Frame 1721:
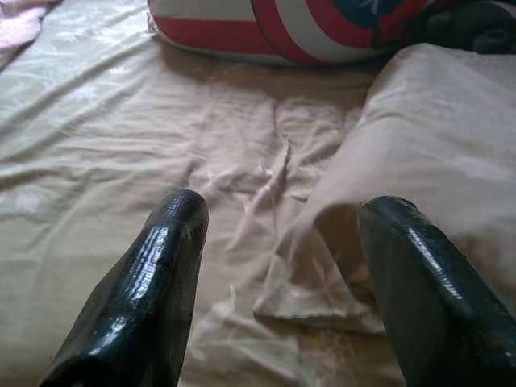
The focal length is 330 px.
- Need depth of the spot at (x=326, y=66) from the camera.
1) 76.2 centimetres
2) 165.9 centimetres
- 1
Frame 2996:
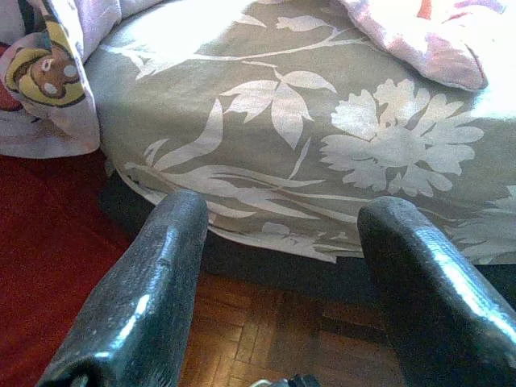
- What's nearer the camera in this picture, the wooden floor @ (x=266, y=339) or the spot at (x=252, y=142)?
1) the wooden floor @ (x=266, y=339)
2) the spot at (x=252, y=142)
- 2
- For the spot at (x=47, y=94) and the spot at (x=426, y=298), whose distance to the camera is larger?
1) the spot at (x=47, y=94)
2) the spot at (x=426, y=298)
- 1
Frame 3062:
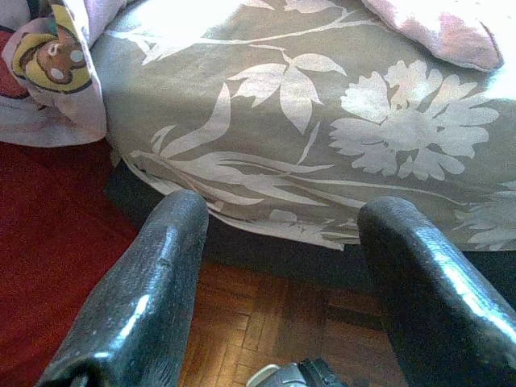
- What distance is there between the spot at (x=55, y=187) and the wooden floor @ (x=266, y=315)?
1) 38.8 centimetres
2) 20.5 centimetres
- 1
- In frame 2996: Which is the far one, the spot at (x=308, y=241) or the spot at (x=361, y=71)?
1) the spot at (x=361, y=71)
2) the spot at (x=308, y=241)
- 2
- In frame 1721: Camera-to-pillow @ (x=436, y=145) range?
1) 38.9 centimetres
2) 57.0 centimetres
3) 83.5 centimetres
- 1
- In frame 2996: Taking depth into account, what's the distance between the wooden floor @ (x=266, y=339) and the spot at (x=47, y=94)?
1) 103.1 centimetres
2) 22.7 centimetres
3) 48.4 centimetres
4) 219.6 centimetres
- 3
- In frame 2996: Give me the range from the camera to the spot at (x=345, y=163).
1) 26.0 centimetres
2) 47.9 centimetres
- 1
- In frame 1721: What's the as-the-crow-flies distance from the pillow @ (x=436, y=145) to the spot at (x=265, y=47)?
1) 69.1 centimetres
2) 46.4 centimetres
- 2
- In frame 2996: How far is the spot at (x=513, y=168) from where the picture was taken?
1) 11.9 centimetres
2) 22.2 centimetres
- 2
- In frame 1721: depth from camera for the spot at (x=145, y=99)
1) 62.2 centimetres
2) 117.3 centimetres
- 1
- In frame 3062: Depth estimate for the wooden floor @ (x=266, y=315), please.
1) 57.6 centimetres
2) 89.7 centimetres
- 1
